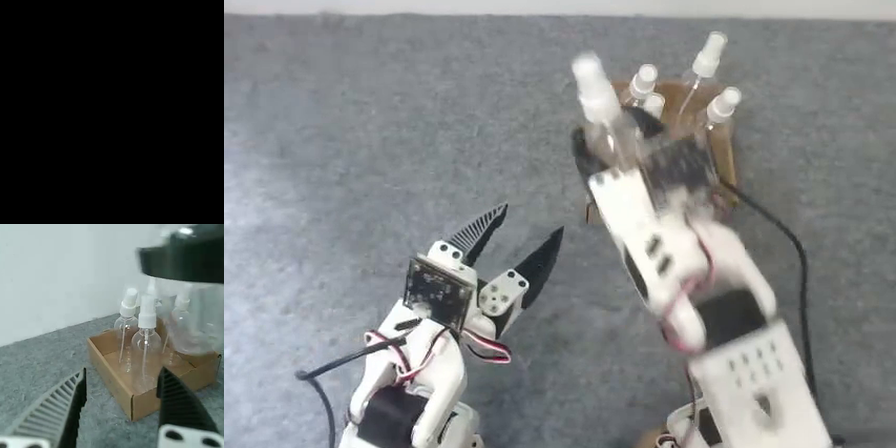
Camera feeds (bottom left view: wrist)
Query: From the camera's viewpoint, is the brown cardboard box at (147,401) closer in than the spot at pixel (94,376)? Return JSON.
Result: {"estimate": true}
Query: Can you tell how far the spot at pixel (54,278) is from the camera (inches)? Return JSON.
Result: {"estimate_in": 19.4}
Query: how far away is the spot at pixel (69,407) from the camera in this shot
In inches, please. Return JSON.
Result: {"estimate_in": 3.6}
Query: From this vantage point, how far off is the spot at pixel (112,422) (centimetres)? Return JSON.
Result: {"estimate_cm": 31.5}
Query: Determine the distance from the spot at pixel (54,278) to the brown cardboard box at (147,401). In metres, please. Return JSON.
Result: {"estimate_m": 0.351}
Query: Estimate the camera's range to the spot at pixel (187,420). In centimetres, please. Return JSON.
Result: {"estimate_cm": 8.3}
